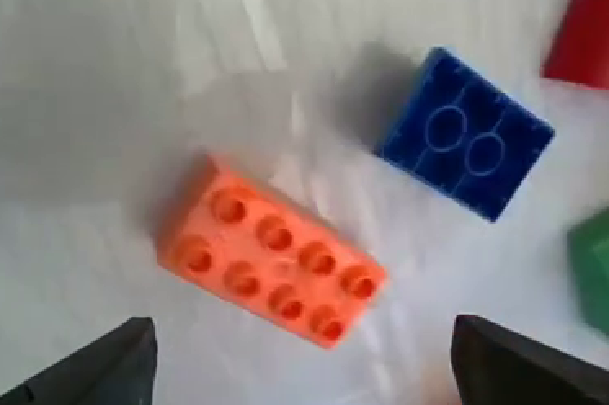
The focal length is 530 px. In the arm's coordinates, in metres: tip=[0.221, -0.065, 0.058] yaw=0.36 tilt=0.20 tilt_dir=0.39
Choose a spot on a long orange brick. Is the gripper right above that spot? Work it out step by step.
Long orange brick: pixel (271, 270)
Where the gripper would land: (254, 264)
Offset right in the image ≈ 0.005 m
Offset up in the image ≈ -0.002 m
Image right, in the arm's axes = (cos(yaw), sin(yaw)) = (cos(0.36), sin(0.36)) = (0.936, 0.352)
Image up, in the arm's axes = (-sin(yaw), cos(yaw)) = (-0.352, 0.936)
Move = offset right × image right + offset up × image up = 0.005 × (0.936, 0.352) + (-0.002) × (-0.352, 0.936) = (0.005, 0.000) m
Target = tip + move = (0.221, -0.065) + (0.005, 0.000) = (0.226, -0.065) m
Length of the move = √(0.005² + 0.000²) = 0.005 m
Lined up (within 0.02 m)? 0.005 < 0.02, so yes
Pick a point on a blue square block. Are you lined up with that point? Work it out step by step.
Blue square block: pixel (466, 134)
Where the gripper would land: (254, 264)
Offset right in the image ≈ 0.061 m
Offset up in the image ≈ 0.036 m
Image right, in the arm's axes = (cos(yaw), sin(yaw)) = (cos(0.36), sin(0.36)) = (0.936, 0.352)
Image up, in the arm's axes = (-sin(yaw), cos(yaw)) = (-0.352, 0.936)
Move = offset right × image right + offset up × image up = 0.061 × (0.936, 0.352) + 0.036 × (-0.352, 0.936) = (0.044, 0.055) m
Target = tip + move = (0.221, -0.065) + (0.044, 0.055) = (0.265, -0.010) m
Length of the move = √(0.044² + 0.055²) = 0.070 m
Lined up (within 0.02 m)? 0.070 ≥ 0.02, so no
